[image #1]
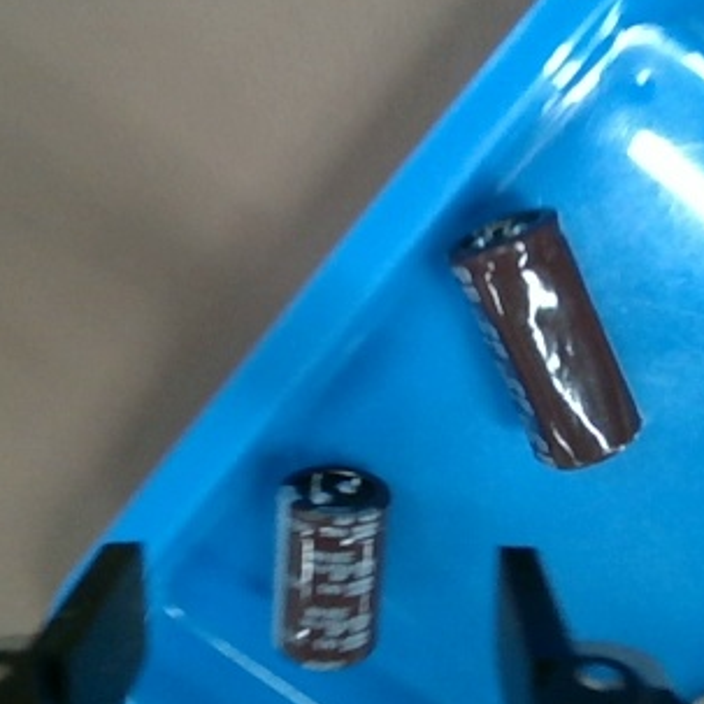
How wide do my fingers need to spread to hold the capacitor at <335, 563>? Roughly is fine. That'd be about 1 inch.
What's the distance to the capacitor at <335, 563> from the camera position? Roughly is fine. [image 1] That's 9 inches.
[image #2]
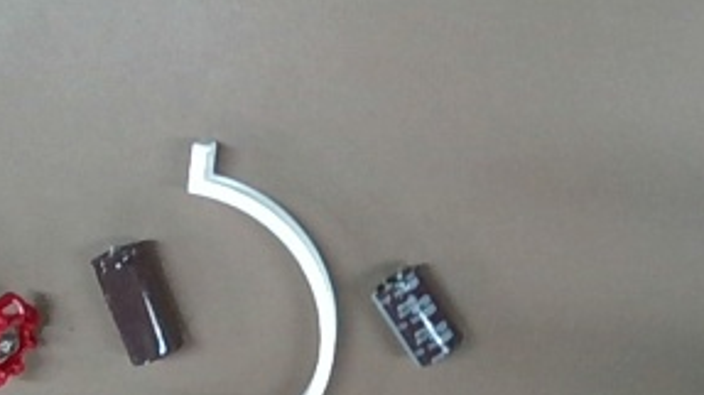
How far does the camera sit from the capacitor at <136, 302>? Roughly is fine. It's 20 inches away.
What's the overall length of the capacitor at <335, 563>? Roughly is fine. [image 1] Probably 2 inches.
